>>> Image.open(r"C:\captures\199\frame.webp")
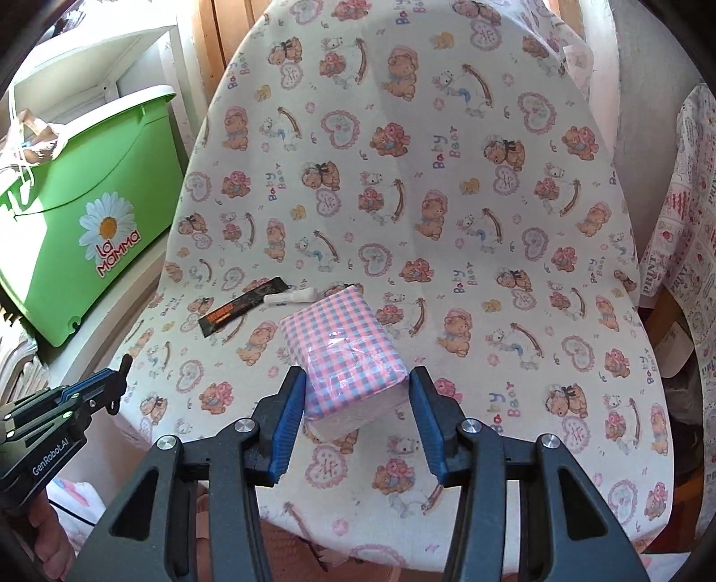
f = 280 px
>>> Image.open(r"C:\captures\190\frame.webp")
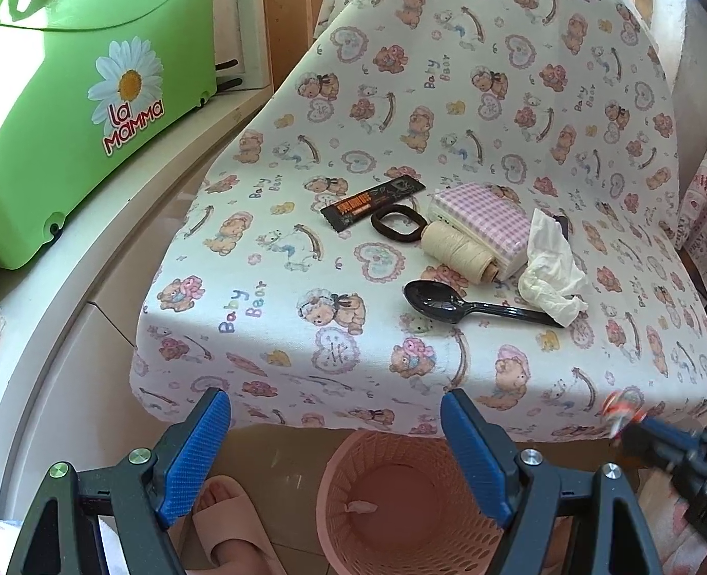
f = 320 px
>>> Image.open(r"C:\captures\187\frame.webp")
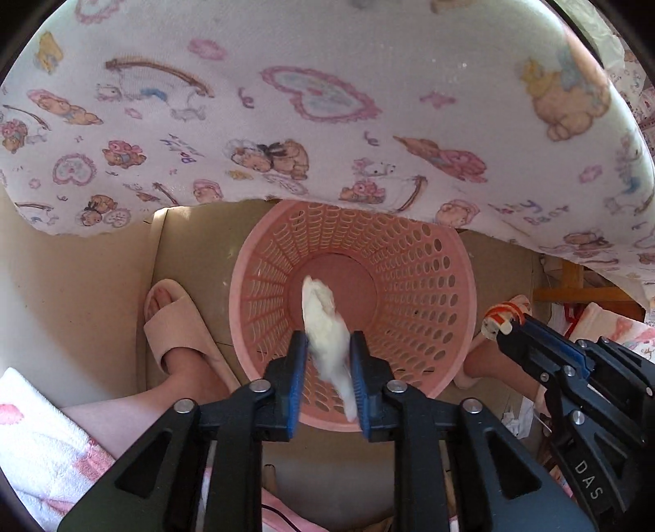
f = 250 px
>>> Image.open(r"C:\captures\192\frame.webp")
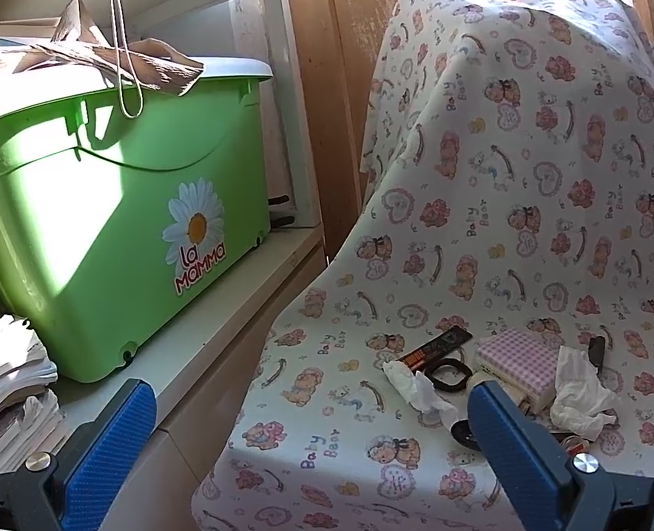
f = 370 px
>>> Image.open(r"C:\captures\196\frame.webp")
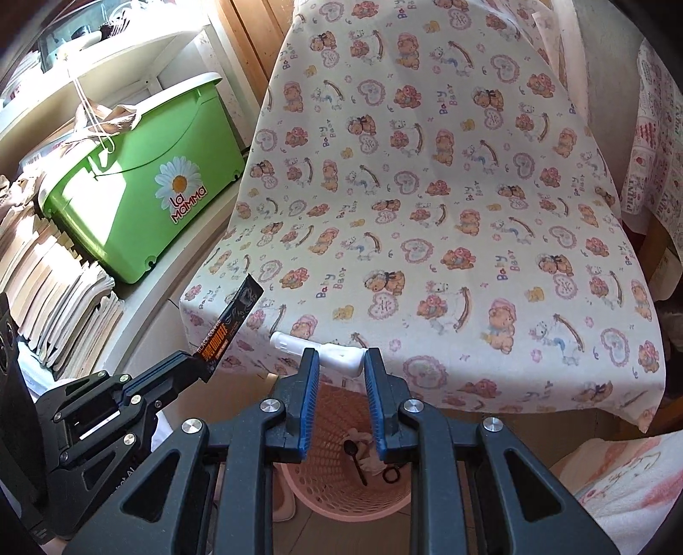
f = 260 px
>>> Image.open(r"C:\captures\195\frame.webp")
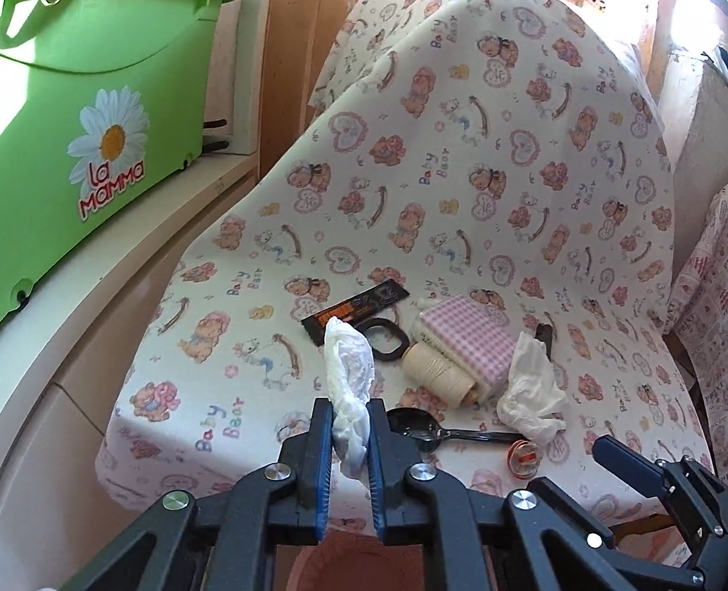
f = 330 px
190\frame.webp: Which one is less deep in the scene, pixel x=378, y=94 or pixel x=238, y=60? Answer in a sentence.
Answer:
Pixel x=378, y=94 is closest.
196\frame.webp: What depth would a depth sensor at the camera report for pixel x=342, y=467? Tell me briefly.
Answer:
Somewhere near 466 mm.
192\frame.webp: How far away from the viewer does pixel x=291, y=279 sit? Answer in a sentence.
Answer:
It's about 533 mm away.
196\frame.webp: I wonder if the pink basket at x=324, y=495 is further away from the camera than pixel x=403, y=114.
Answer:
yes
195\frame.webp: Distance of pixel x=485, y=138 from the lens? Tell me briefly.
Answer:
Depth: 262 mm.
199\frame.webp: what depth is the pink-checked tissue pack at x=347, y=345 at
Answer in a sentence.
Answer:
It's about 126 mm away.
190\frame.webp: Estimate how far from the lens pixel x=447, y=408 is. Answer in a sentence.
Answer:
It's 106 mm away.
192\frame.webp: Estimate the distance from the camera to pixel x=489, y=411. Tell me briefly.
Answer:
Maybe 89 mm.
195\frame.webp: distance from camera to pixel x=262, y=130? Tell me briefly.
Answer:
Estimated at 578 mm.
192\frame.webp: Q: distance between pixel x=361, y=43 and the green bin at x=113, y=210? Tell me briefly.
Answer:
582 mm or so.
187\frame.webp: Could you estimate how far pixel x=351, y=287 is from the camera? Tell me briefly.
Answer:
Roughly 425 mm from the viewpoint.
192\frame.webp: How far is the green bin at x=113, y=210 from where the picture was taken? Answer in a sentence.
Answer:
It's about 277 mm away.
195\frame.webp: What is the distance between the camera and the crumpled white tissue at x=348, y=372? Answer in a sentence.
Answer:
It's 120 mm away.
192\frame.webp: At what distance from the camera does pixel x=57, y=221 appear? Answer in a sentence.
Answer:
I'd estimate 226 mm.
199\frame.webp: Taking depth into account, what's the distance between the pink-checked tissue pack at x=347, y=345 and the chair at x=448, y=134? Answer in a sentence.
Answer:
The distance is about 184 mm.
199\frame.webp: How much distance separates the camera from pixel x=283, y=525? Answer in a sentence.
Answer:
It's 119 mm away.
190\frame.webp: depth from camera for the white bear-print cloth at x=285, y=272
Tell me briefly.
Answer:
193 mm from the camera.
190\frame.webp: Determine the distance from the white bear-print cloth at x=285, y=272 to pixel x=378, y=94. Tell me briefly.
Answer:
Approximately 198 mm.
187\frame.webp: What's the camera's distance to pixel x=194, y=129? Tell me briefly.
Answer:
Somewhere near 80 mm.
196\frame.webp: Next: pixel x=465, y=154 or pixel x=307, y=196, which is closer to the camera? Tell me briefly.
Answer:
Pixel x=465, y=154.
